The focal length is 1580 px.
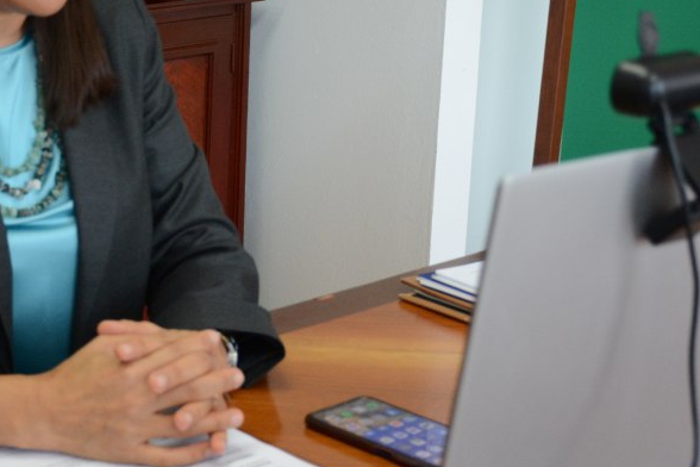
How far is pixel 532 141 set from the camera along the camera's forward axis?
3.12 metres

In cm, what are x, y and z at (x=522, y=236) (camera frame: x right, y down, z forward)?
(9, 0, 80)

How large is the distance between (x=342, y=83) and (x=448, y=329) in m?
1.36

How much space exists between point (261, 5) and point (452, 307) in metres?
1.50

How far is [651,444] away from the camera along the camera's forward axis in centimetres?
98

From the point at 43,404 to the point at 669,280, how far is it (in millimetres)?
526

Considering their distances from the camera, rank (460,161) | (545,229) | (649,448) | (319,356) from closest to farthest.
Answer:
(545,229), (649,448), (319,356), (460,161)

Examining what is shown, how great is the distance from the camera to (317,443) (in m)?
1.27

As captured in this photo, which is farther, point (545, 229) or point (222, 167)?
point (222, 167)

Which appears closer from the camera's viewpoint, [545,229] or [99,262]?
[545,229]

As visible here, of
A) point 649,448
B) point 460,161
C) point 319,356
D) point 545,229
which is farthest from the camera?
point 460,161

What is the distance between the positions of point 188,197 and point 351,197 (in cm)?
122

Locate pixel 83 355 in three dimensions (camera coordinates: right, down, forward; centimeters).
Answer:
(-21, 10, 125)

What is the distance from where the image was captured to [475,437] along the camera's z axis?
85 cm

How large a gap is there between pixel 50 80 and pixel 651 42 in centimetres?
81

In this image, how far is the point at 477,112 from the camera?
3.05 m

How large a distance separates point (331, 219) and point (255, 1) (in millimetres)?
428

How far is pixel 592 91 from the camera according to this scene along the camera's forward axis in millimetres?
2809

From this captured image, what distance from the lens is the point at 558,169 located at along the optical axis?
80 centimetres

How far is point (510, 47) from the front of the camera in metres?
3.04

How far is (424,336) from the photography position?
150 cm

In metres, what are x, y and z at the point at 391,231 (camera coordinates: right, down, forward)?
(0.07, 0.00, 2.81)

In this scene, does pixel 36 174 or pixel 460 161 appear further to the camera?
pixel 460 161
